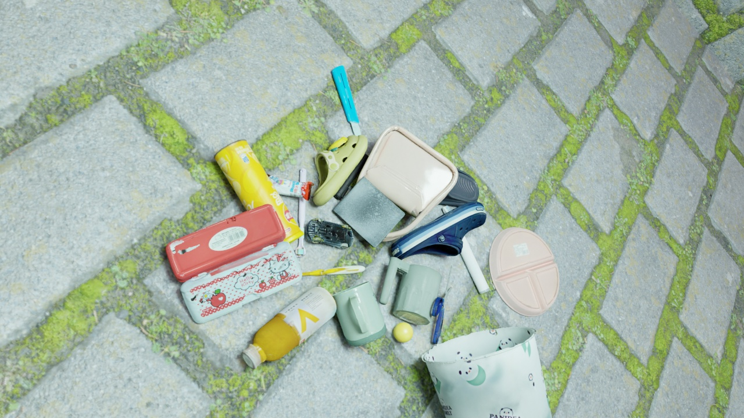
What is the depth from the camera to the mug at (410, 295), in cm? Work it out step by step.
Edges: (418, 264), (402, 320)
Real span across the line of sight: about 12.0 cm
Span in the image = sqrt((418 - 402)^2 + (320 - 264)^2) = 58 px
Focal length: about 530 px
Depth = focal length * real span / span in the image = 530 * 12.0 / 58 = 109.7 cm
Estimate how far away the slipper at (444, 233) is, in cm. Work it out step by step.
Edges: (391, 255), (483, 206)
Real span across the line of sight: about 23.0 cm
Span in the image = sqrt((483 - 391)^2 + (255 - 206)^2) = 104 px
Depth = focal length * real span / span in the image = 530 * 23.0 / 104 = 117.2 cm
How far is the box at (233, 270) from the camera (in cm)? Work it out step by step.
Edges: (180, 291), (290, 245)
Real span across the line of sight: about 20.6 cm
Span in the image = sqrt((290 - 180)^2 + (291 - 245)^2) = 119 px
Depth = focal length * real span / span in the image = 530 * 20.6 / 119 = 91.7 cm
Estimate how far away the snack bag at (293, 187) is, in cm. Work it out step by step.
Edges: (268, 177), (313, 184)
Real span across the line of sight: about 8.9 cm
Span in the image = sqrt((313 - 268)^2 + (184 - 177)^2) = 46 px
Depth = focal length * real span / span in the image = 530 * 8.9 / 46 = 102.5 cm
